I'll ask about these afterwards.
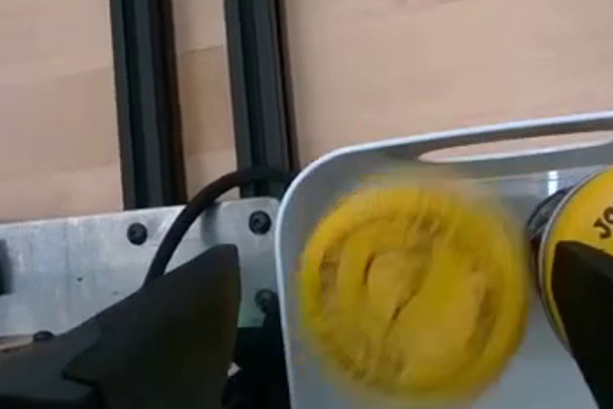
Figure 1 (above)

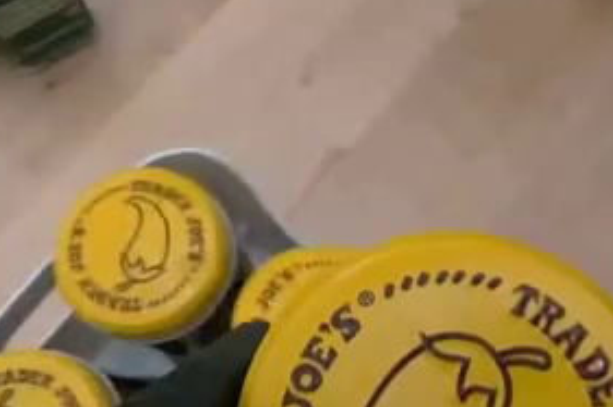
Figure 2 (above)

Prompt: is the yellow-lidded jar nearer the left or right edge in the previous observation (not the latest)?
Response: Right.

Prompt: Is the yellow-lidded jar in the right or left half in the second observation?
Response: Left.

